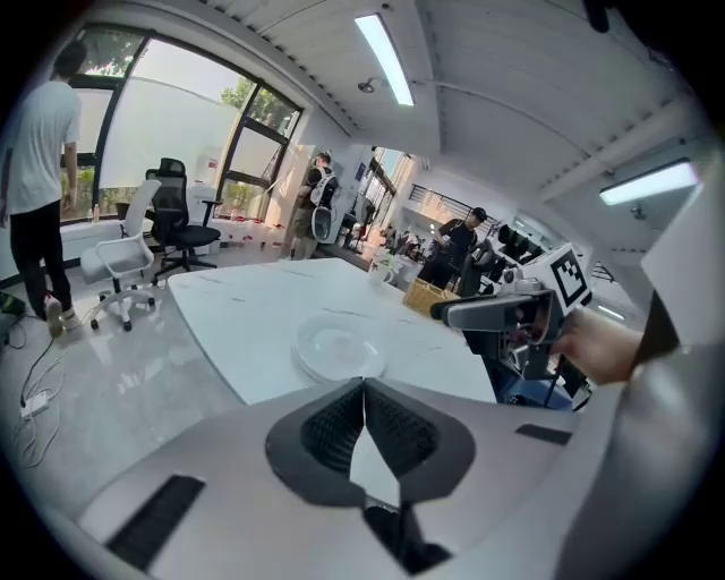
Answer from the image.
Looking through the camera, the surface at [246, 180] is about 2260 mm away.
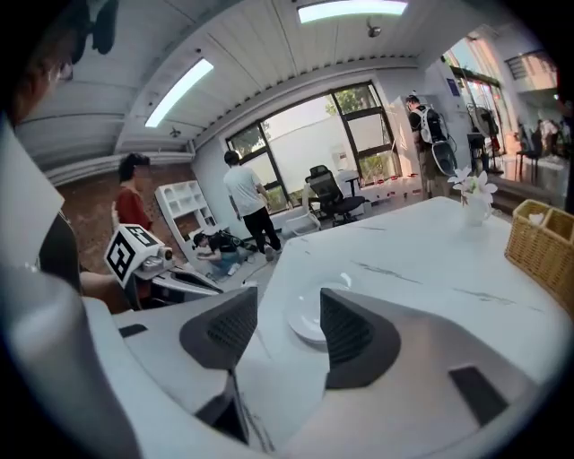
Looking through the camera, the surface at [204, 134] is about 2646 mm away.
